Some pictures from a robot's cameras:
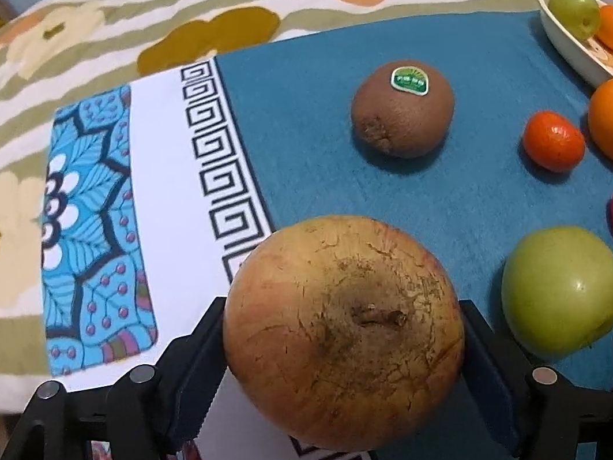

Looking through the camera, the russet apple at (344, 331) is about 7.6 cm away.
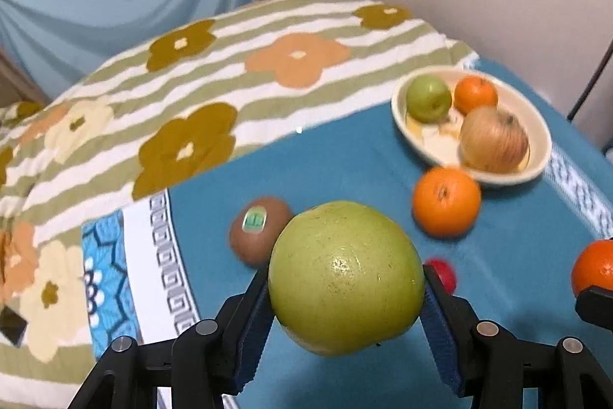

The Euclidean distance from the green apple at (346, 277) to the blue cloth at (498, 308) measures 20.8 cm.
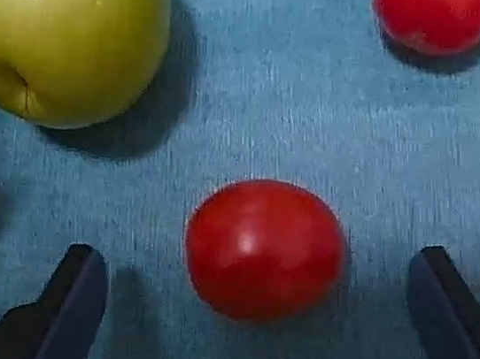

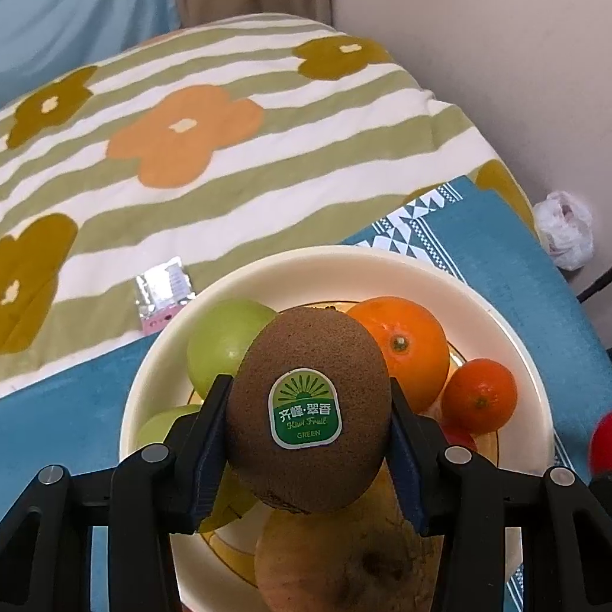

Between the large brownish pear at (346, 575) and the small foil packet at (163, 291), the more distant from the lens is the small foil packet.
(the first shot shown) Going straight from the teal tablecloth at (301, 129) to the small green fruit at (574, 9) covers 26.8 cm.
